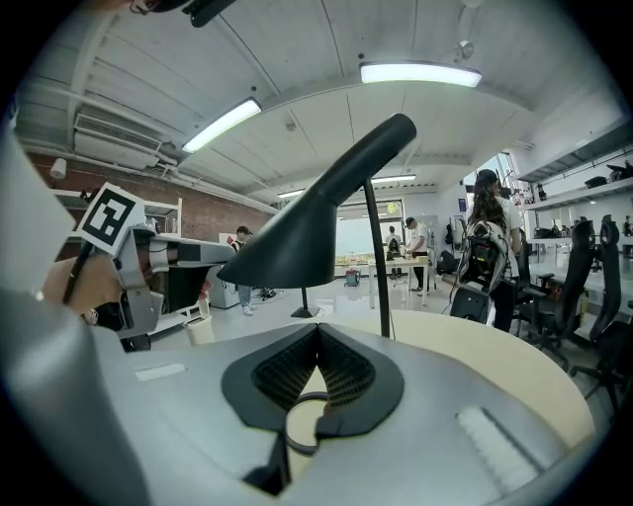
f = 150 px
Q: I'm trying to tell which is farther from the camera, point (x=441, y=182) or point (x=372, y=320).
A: point (x=441, y=182)
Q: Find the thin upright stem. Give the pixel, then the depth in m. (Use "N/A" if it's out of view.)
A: (x=377, y=257), 0.15m
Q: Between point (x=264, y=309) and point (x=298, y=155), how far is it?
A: 2.69m
